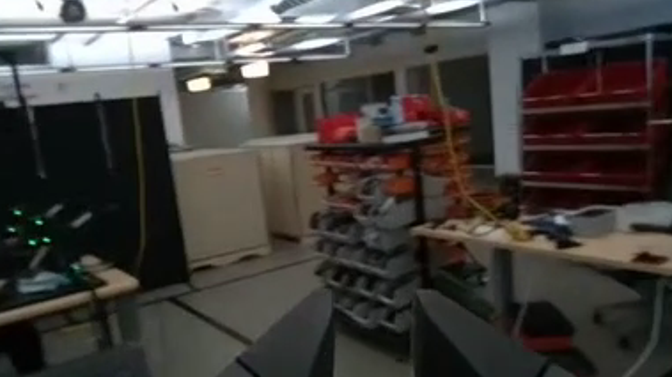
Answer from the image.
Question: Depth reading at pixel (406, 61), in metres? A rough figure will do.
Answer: Maybe 5.9 meters.

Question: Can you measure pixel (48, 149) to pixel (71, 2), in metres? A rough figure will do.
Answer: It's about 1.4 meters.

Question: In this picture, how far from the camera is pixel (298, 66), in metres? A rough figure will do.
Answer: Maybe 6.0 meters.

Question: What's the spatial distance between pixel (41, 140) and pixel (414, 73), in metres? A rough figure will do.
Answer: About 3.5 meters.

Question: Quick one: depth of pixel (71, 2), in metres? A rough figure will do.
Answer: The depth is 5.0 meters.

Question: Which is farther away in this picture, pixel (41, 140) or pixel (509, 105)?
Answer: Probably pixel (509, 105).

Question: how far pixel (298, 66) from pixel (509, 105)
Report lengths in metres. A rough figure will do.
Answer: The distance is about 2.2 meters.

